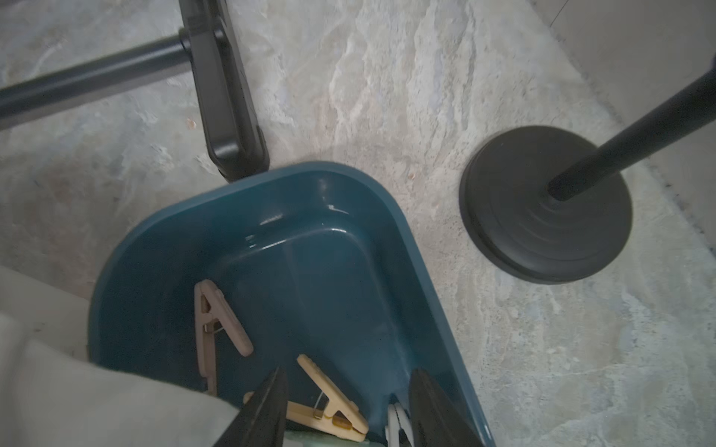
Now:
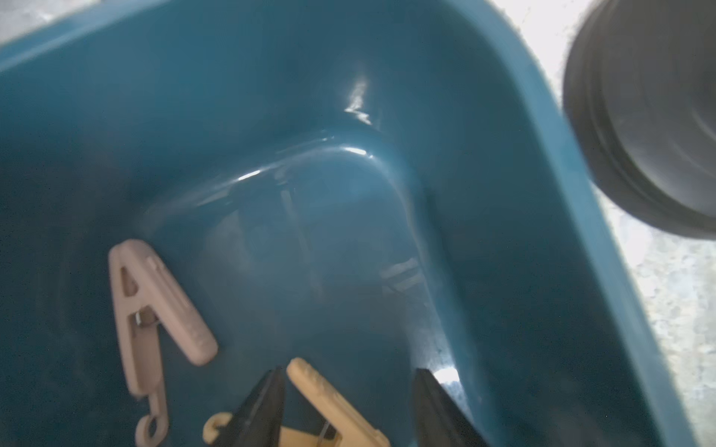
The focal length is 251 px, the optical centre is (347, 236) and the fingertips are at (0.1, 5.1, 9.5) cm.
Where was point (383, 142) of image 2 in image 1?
[354, 223]
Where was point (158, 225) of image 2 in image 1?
[220, 271]
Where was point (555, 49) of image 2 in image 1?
[453, 176]
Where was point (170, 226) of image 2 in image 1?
[227, 272]
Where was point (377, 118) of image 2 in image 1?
[348, 212]
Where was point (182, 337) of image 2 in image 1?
[235, 338]
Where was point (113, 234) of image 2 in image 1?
[196, 276]
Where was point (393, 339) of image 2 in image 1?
[362, 341]
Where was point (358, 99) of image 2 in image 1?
[335, 204]
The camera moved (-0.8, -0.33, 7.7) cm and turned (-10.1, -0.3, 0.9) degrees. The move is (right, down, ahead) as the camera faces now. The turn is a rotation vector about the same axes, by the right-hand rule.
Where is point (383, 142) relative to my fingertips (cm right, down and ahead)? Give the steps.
In image 1: (354, 223)
Lens distortion: small, but non-square pixels can throw off triangulation
Depth ≈ 10.4 cm
Right of the camera ≈ 1.5 cm
Down from the camera ≈ -3.7 cm
Offset = (right, down, depth) - fingertips = (1.5, -3.7, 10.4) - (0.1, 5.1, 9.5) = (1.4, -8.8, 0.9) cm
Would the fingertips close on that exact spot? no
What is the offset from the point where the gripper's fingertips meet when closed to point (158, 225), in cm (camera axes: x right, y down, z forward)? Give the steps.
In image 1: (220, 271)
Lens distortion: small
With the camera's turn undone = (220, 271) rotated by (10.1, 0.3, -0.9) degrees = (223, 228)
Shift in x = 223 - 158 = 65 px
Pixels from centre = 223 - 347 = -124 px
Depth = (focal length × move right - pixels from centre × move ahead) / shift = (251 × (-0.8) - (-124) × 7.7) / 65 = (-200.8 - (-954.8)) / 65 = 754 / 65 = 11.6 cm
Right of the camera = (x - centre x) × depth / focal length = (158 - 347) × 11.6 / 251 = -8.7 cm
Down from the camera = (y - centre y) × depth / focal length = (225 - 236) × 11.6 / 251 = -0.5 cm
Offset = (right, down, depth) - fingertips = (-8.7, -0.5, 11.6) - (0.1, 5.1, 9.5) = (-8.8, -5.6, 2.1) cm
Would the fingertips close on that exact spot? no
